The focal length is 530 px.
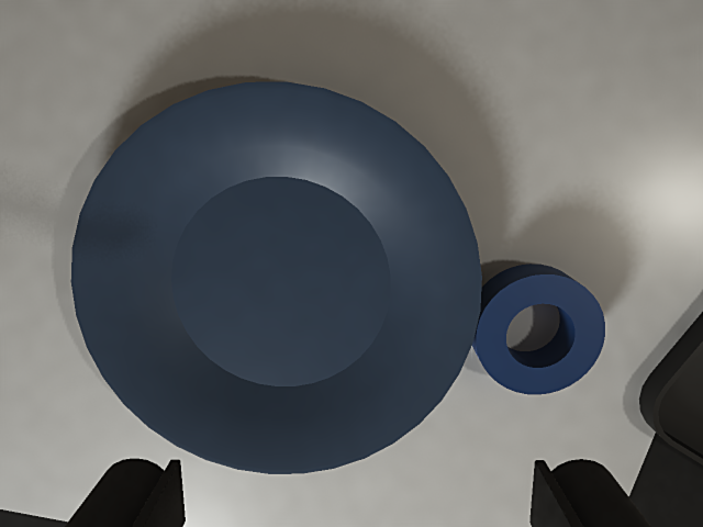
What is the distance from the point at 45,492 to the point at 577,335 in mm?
291

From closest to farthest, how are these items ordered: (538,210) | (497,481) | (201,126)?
(201,126) → (538,210) → (497,481)

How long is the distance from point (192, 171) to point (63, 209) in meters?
0.07

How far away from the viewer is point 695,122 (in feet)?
0.80

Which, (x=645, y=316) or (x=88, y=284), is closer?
(x=88, y=284)

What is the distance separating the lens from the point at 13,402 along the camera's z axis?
27.9 cm

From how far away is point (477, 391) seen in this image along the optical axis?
0.908ft

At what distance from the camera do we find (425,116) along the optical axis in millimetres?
243

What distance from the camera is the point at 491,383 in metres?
0.28

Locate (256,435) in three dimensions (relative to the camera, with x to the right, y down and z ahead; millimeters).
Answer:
(-48, 86, 268)

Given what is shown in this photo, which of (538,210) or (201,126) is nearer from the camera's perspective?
(201,126)

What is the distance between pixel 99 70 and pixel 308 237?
11.8 centimetres

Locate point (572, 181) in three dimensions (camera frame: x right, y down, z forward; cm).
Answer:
(10.3, -3.8, 25.0)

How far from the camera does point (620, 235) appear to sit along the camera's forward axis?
256 mm

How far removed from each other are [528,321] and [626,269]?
5.3 centimetres

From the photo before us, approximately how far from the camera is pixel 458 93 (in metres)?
0.24

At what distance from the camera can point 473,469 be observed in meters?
0.29

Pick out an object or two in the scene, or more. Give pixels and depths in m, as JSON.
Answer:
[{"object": "plate", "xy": [276, 278], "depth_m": 0.257}]
